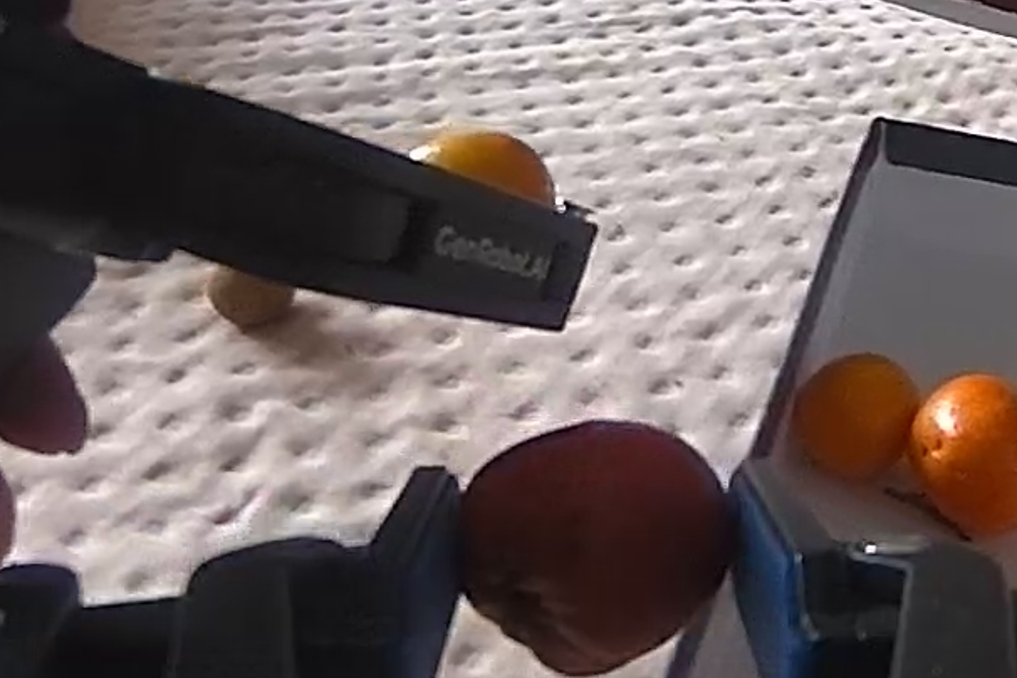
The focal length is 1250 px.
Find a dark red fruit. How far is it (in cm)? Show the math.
Pixel: (598, 547)
Edges: (475, 606), (716, 477)
Size in the image = sqrt((716 - 475)**2 + (606 - 477)**2) = 273 px
Physical size ~ 2.9 cm
Depth = focal length * physical size / size in the image = 1250 * 2.9 / 273 = 13.3 cm
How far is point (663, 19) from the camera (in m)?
0.571
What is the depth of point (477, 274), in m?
0.175
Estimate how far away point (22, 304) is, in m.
0.169
